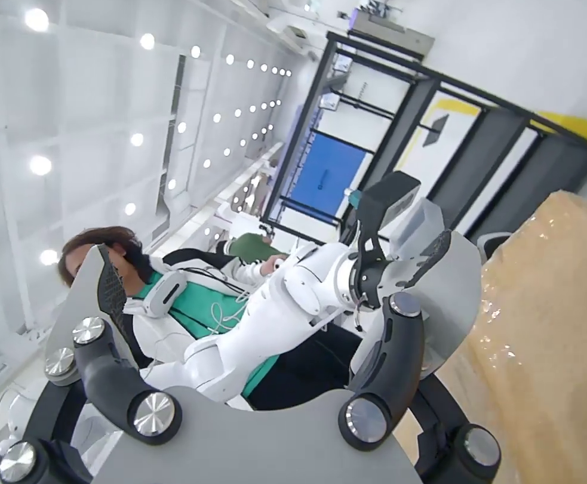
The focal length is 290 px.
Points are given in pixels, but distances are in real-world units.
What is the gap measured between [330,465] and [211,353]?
21.75 inches

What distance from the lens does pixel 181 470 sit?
0.179 feet

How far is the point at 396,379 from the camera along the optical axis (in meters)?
0.067

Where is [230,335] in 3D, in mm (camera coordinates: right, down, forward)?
(-124, 176, 539)

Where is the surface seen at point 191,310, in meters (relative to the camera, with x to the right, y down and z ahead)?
(-0.330, 0.217, 0.899)

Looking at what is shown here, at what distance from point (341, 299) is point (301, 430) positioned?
0.312 m

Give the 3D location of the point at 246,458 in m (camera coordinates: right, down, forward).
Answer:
(-0.010, 0.042, 0.057)

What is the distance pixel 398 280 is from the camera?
0.970 feet

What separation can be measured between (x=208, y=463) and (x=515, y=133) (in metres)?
1.192

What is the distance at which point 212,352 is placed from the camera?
21.79 inches

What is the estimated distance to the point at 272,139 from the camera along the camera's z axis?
5835 millimetres

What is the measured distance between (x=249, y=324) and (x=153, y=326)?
48.2cm

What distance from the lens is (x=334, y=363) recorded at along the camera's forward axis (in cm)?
88.9

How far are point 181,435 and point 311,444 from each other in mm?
27

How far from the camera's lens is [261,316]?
1.560ft

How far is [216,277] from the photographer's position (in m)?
0.970

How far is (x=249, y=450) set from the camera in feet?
0.190

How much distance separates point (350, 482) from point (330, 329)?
3.017ft
